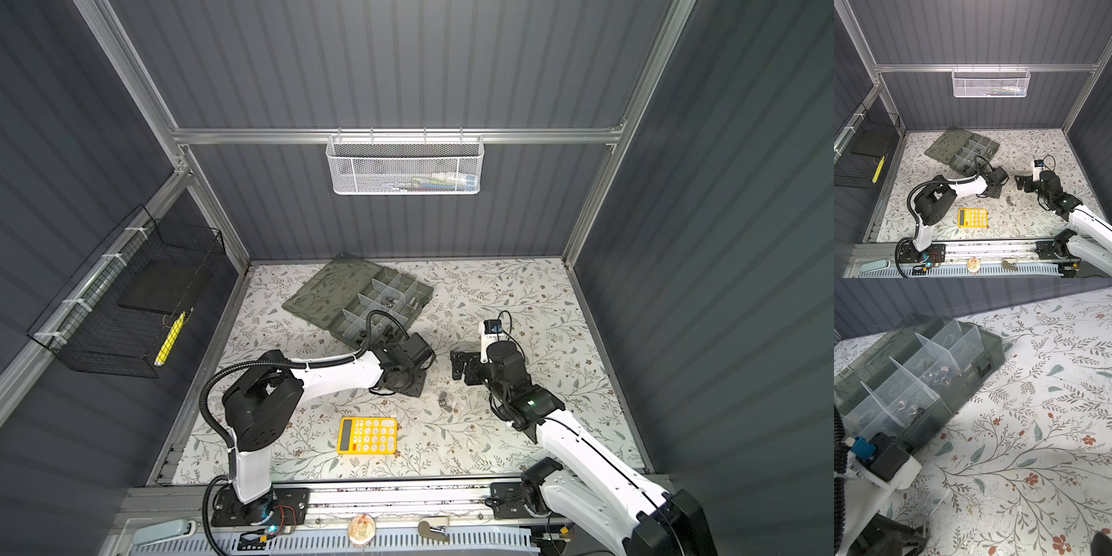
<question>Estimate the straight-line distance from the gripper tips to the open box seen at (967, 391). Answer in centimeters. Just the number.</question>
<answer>27</answer>
